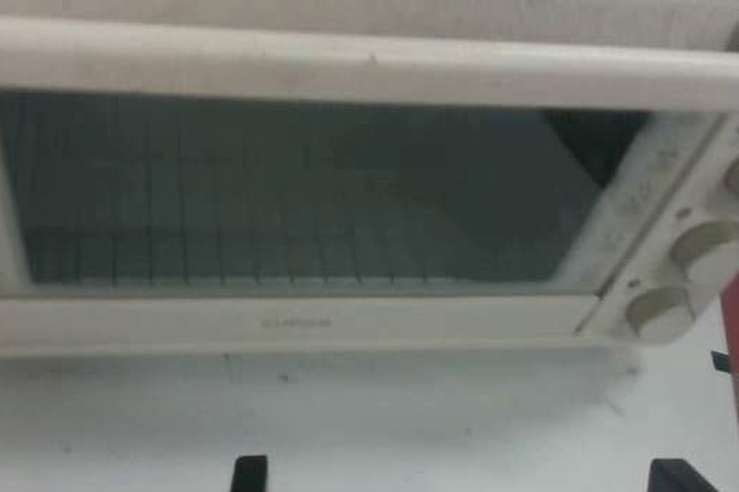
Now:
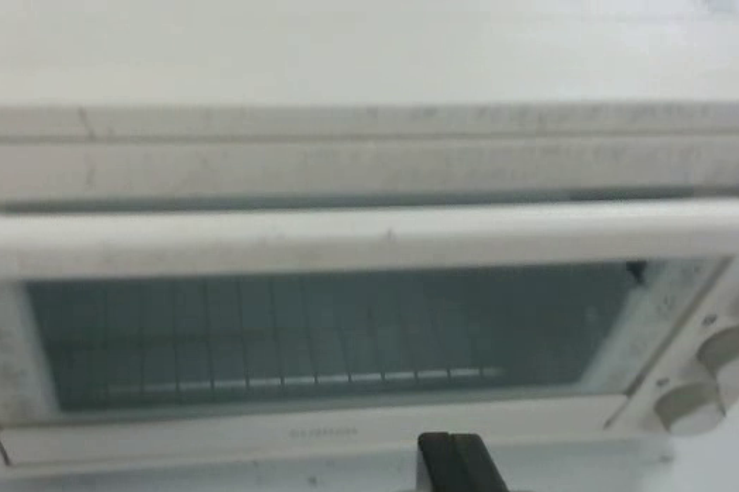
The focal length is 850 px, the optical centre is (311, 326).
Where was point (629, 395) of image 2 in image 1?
[601, 296]
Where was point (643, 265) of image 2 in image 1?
[622, 148]
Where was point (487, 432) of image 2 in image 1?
[458, 332]
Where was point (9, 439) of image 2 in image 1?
out of view
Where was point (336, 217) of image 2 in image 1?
[318, 41]
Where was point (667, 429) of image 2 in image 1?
[637, 333]
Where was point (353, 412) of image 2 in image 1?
[327, 301]
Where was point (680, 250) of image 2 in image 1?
[660, 100]
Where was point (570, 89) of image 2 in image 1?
out of view
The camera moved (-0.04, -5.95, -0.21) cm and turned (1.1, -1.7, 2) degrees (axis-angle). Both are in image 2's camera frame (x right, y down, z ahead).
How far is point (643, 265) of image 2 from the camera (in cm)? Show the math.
Match in image 1: (622, 148)
Lens distortion: small
Corrected for the turn = (622, 148) rotated by (-1.1, 1.7, -2) degrees = (643, 152)
Disparity in y = 152 − 265 = -113 px
Pixels from centre = 152 − 326 = -174 px
Depth = (focal length × move down − pixels from centre × move ahead) / disparity = (850 × (-5.95) − (-174) × (-0.21)) / (-113) = (-5057.5 − 36.54) / (-113) = -5094.04 / (-113) = 45.1 cm
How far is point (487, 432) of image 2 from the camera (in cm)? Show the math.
Match in image 1: (458, 332)
Lens distortion: small
Corrected for the turn = (458, 332) rotated by (-1.1, 1.7, -2) degrees = (485, 343)
Disparity in y = 343 − 432 = -89 px
Pixels from centre = 343 − 326 = 17 px
Depth = (focal length × move down − pixels from centre × move ahead) / disparity = (850 × (-5.95) − 17 × (-0.21)) / (-89) = (-5057.5 − (-3.57)) / (-89) = -5053.93 / (-89) = 56.8 cm
